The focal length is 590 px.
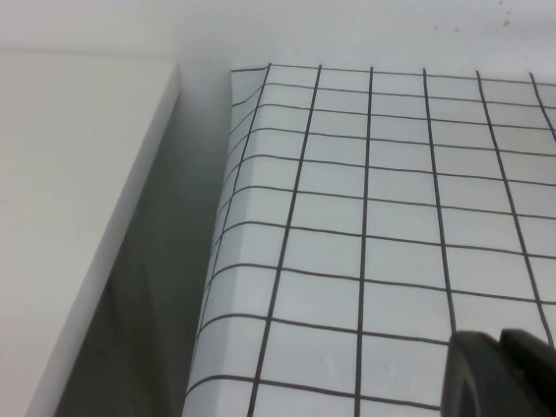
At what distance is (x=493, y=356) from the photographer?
9.8 centimetres

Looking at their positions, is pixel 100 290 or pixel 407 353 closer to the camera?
pixel 407 353

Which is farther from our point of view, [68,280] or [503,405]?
[68,280]

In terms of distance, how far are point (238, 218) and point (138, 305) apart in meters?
0.372

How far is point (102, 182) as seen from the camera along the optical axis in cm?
44.0

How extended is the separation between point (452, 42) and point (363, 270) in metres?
0.301

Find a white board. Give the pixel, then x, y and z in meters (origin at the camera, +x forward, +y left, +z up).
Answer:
(38, 226), at (0.399, 0.161, -0.012)

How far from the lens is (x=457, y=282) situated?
0.364 meters

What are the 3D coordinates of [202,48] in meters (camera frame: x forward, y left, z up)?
(0.592, 0.075, 0.158)

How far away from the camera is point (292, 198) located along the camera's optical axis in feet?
1.393

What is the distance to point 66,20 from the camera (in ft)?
1.928

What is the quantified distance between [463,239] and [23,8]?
0.470 metres

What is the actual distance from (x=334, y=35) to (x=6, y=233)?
34.8cm

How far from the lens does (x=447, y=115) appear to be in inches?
20.55

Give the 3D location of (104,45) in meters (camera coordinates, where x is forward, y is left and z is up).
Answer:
(0.600, 0.174, 0.164)

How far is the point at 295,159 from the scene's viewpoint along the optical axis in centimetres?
46.4

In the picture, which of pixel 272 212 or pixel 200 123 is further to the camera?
pixel 200 123

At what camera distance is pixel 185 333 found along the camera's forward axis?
865mm
